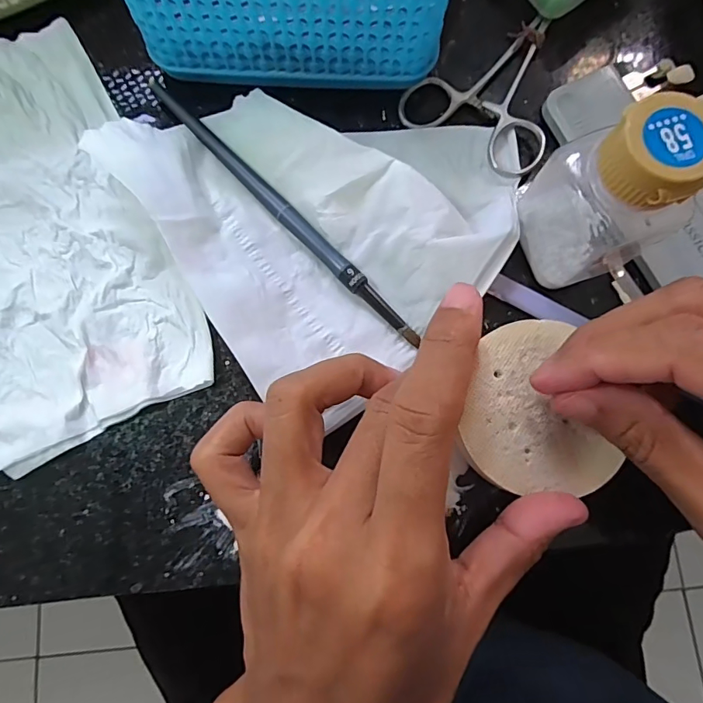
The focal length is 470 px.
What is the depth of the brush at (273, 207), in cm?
19.7
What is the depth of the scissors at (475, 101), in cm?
21.0
